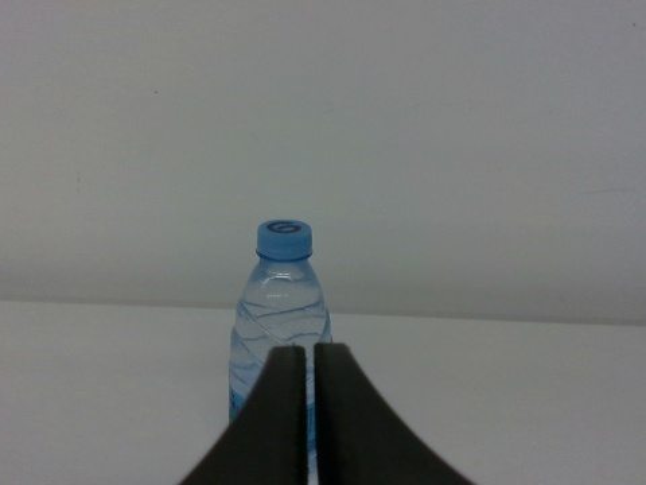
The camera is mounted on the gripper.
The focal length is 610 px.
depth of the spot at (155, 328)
56 centimetres.
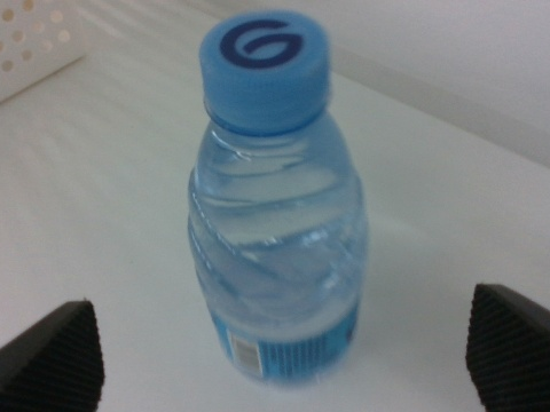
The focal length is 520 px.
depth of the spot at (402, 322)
25 centimetres.
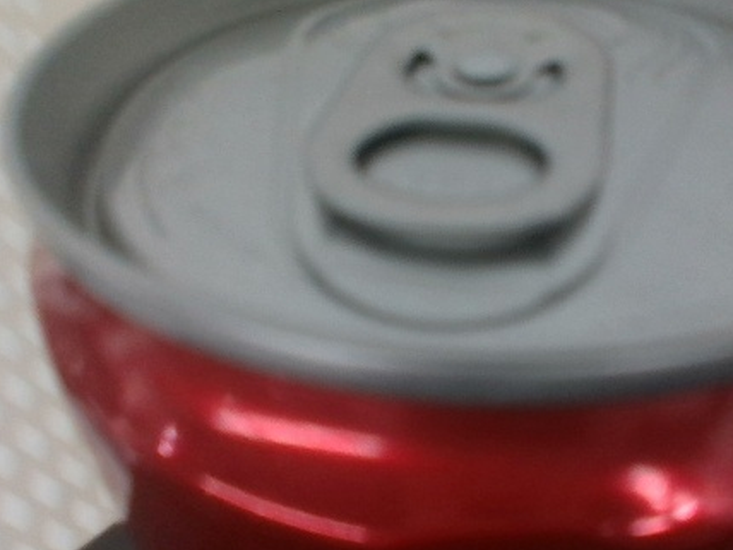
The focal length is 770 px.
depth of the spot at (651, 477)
10 centimetres.
